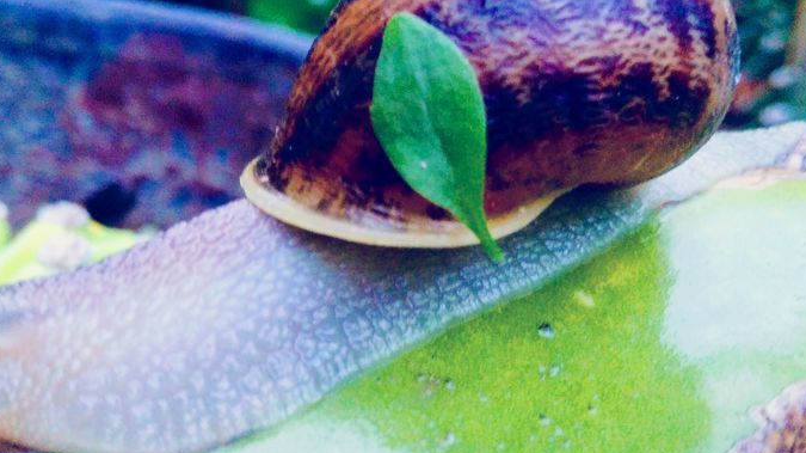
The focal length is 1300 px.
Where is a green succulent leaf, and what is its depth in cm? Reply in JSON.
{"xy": [434, 120], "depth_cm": 7.7}
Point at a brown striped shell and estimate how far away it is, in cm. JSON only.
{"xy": [539, 56], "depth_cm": 7.9}
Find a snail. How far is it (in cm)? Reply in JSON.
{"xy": [339, 210], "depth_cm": 8.6}
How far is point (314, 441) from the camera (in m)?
0.078
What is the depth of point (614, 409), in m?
0.078
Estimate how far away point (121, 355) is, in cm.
8.1
